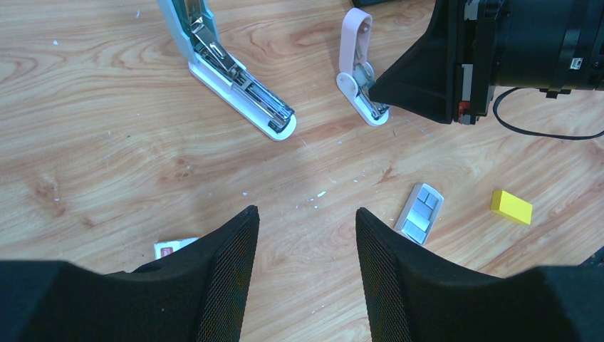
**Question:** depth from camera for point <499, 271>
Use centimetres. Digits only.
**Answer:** 34.5

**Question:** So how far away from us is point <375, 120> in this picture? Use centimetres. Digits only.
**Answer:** 30.9

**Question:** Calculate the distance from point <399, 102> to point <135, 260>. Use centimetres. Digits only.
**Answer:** 24.9

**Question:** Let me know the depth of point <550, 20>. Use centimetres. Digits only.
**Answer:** 16.9

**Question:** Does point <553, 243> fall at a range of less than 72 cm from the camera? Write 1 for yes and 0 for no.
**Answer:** 1

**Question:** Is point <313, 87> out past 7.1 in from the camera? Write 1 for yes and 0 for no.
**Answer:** 1

